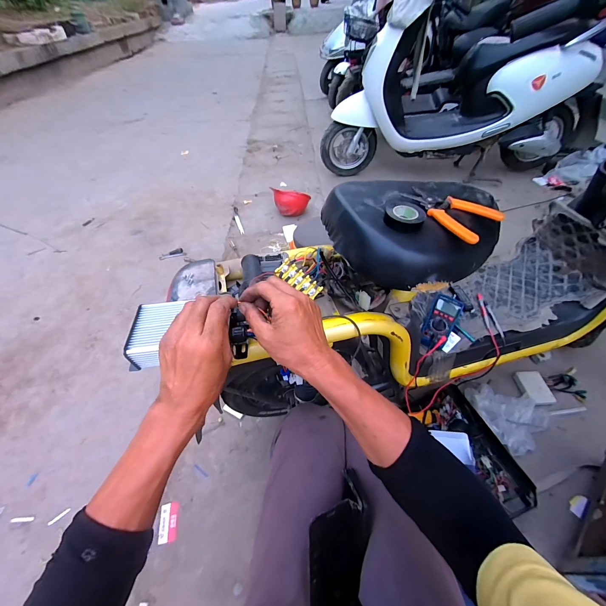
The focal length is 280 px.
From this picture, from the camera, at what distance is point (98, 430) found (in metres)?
0.938

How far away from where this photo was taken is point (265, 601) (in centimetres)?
37.8

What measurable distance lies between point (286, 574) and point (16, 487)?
37.05 inches

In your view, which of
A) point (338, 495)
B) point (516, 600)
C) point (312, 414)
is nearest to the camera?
point (516, 600)

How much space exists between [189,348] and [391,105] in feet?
5.850

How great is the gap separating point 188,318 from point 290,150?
2296mm

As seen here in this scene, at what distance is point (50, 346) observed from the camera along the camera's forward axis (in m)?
1.179

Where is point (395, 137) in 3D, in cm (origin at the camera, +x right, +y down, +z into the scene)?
(52.9, -95.0, 160.7)

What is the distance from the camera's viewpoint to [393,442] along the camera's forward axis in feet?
1.032

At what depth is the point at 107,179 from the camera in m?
2.099

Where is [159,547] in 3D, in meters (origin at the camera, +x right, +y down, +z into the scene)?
(-0.377, 0.641, 0.736)

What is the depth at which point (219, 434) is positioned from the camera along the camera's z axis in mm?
926

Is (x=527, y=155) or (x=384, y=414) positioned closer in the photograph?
(x=384, y=414)

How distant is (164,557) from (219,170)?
2.206 metres

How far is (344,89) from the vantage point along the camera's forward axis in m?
2.116

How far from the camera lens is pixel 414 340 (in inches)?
24.40

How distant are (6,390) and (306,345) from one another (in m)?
1.307

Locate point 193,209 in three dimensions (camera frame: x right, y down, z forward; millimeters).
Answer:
(-701, -600, 1798)

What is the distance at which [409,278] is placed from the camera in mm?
420

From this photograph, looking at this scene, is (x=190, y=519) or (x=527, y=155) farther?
(x=527, y=155)

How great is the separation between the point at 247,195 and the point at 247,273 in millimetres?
1586

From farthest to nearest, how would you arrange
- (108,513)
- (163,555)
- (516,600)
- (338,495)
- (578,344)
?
(578,344)
(163,555)
(338,495)
(108,513)
(516,600)

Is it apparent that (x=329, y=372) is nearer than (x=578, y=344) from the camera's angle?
Yes
